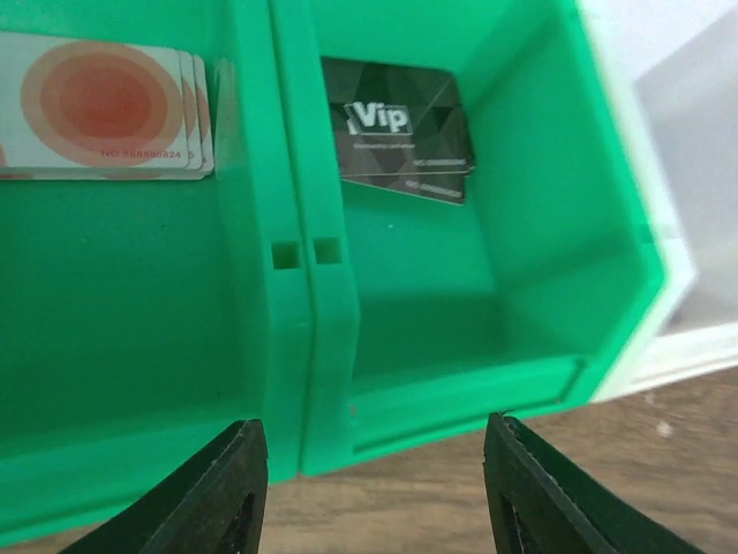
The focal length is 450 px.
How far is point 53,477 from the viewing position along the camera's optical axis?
11.2cm

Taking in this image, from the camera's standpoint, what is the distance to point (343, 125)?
7.78 inches

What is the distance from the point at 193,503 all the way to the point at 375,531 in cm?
12.9

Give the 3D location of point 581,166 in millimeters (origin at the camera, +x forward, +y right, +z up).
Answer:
(166, 77, 42)

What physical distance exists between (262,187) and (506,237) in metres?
0.131

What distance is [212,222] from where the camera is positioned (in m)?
0.179

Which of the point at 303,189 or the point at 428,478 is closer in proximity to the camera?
the point at 303,189

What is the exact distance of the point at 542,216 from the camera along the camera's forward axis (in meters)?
0.186

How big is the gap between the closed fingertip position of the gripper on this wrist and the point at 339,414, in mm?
33

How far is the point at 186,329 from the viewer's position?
0.165m

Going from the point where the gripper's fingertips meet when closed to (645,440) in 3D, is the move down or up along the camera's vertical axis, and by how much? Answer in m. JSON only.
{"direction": "down", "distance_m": 0.047}

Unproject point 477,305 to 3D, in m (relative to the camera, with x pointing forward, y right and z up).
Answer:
(0.211, 0.049, -0.011)

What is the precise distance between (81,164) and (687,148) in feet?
0.953

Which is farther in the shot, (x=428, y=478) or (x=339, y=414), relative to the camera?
(x=428, y=478)

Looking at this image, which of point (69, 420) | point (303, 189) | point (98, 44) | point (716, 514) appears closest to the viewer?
point (303, 189)

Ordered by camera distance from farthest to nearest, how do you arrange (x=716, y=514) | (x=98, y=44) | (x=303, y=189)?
1. (x=716, y=514)
2. (x=98, y=44)
3. (x=303, y=189)

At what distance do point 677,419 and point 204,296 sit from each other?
248 mm

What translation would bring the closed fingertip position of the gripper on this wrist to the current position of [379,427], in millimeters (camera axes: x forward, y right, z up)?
(49, 1, -12)

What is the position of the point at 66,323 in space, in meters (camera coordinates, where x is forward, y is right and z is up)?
(0.153, -0.105, -0.015)

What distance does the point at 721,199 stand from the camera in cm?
23.0

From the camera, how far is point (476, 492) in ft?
0.626

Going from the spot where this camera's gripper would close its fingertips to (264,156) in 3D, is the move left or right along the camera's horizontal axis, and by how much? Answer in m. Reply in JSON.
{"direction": "left", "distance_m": 0.027}

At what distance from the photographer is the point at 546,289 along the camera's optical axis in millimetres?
188

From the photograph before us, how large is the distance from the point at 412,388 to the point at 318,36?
0.150m

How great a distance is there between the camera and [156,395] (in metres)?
0.157

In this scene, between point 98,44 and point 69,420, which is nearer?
point 69,420

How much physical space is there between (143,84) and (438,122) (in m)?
0.129
